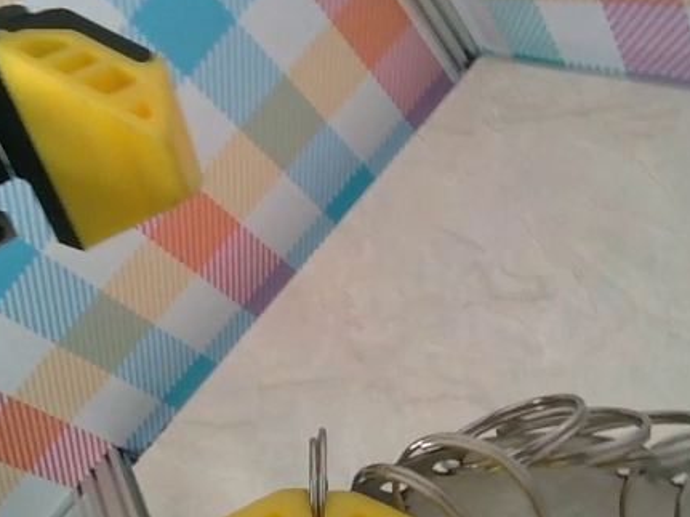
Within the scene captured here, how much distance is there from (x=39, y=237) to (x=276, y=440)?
0.351 m

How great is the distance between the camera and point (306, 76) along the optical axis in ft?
2.619

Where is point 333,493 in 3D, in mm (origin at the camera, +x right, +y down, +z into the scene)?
(-2, 33, 88)

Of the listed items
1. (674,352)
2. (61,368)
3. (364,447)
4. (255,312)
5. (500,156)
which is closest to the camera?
(674,352)

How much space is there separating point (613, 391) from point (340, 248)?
386mm

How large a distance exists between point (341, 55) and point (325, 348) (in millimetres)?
376

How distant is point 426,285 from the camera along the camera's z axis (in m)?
0.668

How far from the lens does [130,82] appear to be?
0.143 m

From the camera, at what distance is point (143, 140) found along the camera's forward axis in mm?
129

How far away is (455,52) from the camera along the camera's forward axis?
879mm

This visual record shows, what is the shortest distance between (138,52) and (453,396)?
0.478m

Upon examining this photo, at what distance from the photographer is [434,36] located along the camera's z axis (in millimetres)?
866

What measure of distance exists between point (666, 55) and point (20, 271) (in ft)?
2.340

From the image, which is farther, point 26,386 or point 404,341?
point 26,386

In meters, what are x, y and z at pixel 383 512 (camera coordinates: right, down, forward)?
(0.005, 0.033, 0.081)

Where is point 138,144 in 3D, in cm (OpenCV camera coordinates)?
(-4.4, -2.4, 13.1)

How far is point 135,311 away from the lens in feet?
2.581

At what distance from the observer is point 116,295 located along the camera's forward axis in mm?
765

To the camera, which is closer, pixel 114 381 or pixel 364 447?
pixel 364 447

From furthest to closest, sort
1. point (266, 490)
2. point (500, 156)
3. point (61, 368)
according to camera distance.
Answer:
point (61, 368)
point (500, 156)
point (266, 490)

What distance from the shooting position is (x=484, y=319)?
599mm

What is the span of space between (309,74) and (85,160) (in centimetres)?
68.4

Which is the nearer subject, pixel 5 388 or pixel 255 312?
pixel 5 388
